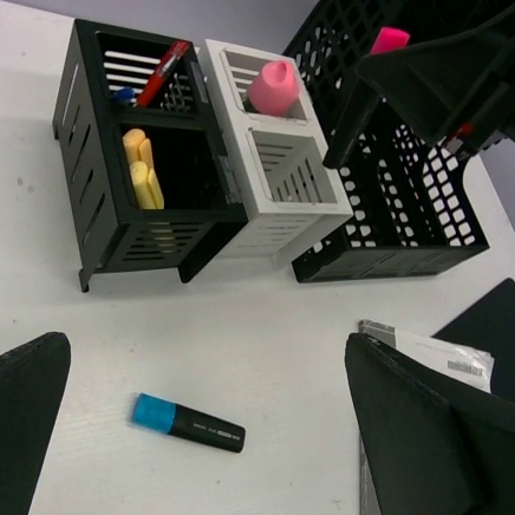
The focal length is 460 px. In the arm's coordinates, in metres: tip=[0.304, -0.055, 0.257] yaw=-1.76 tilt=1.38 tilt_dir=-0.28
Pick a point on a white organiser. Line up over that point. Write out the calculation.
White organiser: pixel (272, 150)
Where the gripper would land: (69, 448)
Error right in the image ~ 0.131 m
Error up in the image ~ 0.266 m
Image right, in the arm's axes = (cos(yaw), sin(yaw)) = (cos(-1.76), sin(-1.76)) = (-0.188, -0.982)
Image up, in the arm's axes = (-sin(yaw), cos(yaw)) = (0.982, -0.188)
Move = error right * image right + error up * image up = 0.131 * (-0.188, -0.982) + 0.266 * (0.982, -0.188) = (0.237, -0.179) m
Goal = tip + move = (0.304, -0.055) + (0.237, -0.179) = (0.541, -0.234) m
Length of the move = sqrt(0.237**2 + (-0.179)**2) = 0.297 m
Already lined up (within 0.02 m)? 0.297 >= 0.02, so no
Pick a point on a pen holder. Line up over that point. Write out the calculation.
Pen holder: pixel (122, 236)
Where the gripper would land: (69, 448)
Error right in the image ~ 0.001 m
Error up in the image ~ 0.138 m
Image right, in the arm's axes = (cos(yaw), sin(yaw)) = (cos(-1.76), sin(-1.76)) = (-0.188, -0.982)
Image up, in the arm's axes = (-sin(yaw), cos(yaw)) = (0.982, -0.188)
Move = error right * image right + error up * image up = 0.001 * (-0.188, -0.982) + 0.138 * (0.982, -0.188) = (0.135, -0.027) m
Goal = tip + move = (0.304, -0.055) + (0.135, -0.027) = (0.439, -0.082) m
Length of the move = sqrt(0.135**2 + (-0.027)**2) = 0.138 m
Already lined up (within 0.02 m)? 0.138 >= 0.02, so no
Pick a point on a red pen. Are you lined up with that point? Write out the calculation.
Red pen: pixel (177, 50)
Where the gripper would land: (69, 448)
Error right in the image ~ 0.021 m
Error up in the image ~ 0.310 m
Image right, in the arm's axes = (cos(yaw), sin(yaw)) = (cos(-1.76), sin(-1.76)) = (-0.188, -0.982)
Image up, in the arm's axes = (-sin(yaw), cos(yaw)) = (0.982, -0.188)
Move = error right * image right + error up * image up = 0.021 * (-0.188, -0.982) + 0.310 * (0.982, -0.188) = (0.300, -0.079) m
Goal = tip + move = (0.304, -0.055) + (0.300, -0.079) = (0.604, -0.134) m
Length of the move = sqrt(0.300**2 + (-0.079)**2) = 0.310 m
Lined up (within 0.02 m)? 0.310 >= 0.02, so no
